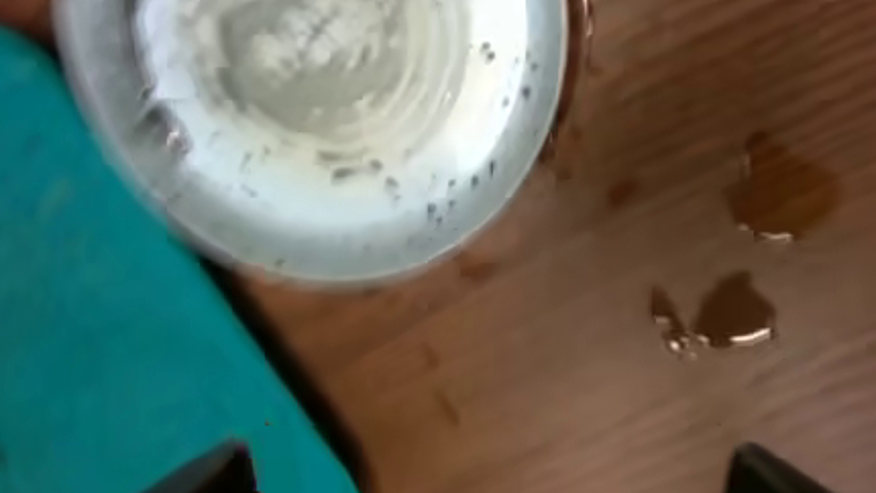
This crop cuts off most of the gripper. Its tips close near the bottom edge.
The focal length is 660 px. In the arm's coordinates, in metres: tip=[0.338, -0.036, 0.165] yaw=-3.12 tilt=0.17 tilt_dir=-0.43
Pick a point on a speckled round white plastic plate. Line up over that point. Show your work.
Speckled round white plastic plate: at (314, 21)
Going straight down, the gripper lands at: (557, 173)
Gap right in the picture ≈ -0.089 m
Gap up in the picture ≈ 0.056 m
Picture right, in the arm's axes = (cos(yaw), sin(yaw)) = (cos(-3.12), sin(-3.12)) = (-1.000, -0.022)
Picture up, in the arm's axes = (-sin(yaw), cos(yaw)) = (0.022, -1.000)
Move = gap right × picture right + gap up × picture up = -0.089 × (-1.000, -0.022) + 0.056 × (0.022, -1.000) = (0.090, -0.054) m
New position = tip + move = (0.338, -0.036) + (0.090, -0.054) = (0.428, -0.090) m
Length of the move = √(0.090² + (-0.054)²) = 0.105 m
Lined up already (within 0.02 m)? 0.105 ≥ 0.02, so no
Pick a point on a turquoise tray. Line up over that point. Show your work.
Turquoise tray: at (41, 331)
Going straight down, the gripper lands at: (557, 173)
Gap right in the picture ≈ -0.249 m
Gap up in the picture ≈ -0.092 m
Picture right, in the arm's axes = (cos(yaw), sin(yaw)) = (cos(-3.12), sin(-3.12)) = (-1.000, -0.022)
Picture up, in the arm's axes = (-sin(yaw), cos(yaw)) = (0.022, -1.000)
Move = gap right × picture right + gap up × picture up = -0.249 × (-1.000, -0.022) + (-0.092) × (0.022, -1.000) = (0.247, 0.097) m
New position = tip + move = (0.338, -0.036) + (0.247, 0.097) = (0.585, 0.061) m
Length of the move = √(0.247² + 0.097²) = 0.265 m
Lined up already (within 0.02 m)? 0.265 ≥ 0.02, so no
